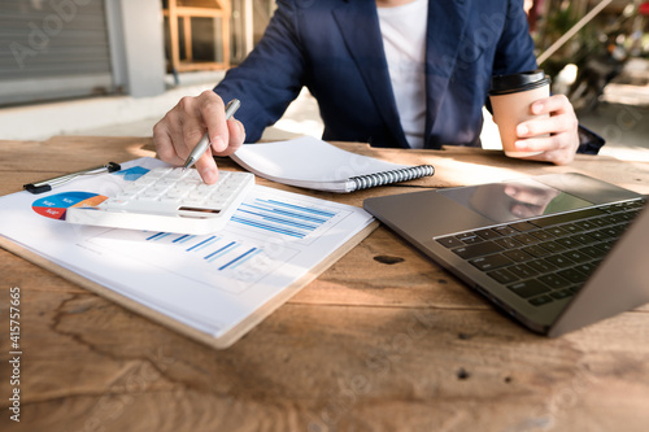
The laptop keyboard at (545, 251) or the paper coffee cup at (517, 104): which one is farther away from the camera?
paper coffee cup
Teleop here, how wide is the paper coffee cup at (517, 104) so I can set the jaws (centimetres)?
7.7
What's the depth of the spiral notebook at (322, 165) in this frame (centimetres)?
68.7
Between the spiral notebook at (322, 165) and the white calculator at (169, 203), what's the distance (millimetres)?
241
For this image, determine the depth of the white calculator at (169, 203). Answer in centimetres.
49.4
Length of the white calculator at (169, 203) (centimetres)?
17.1
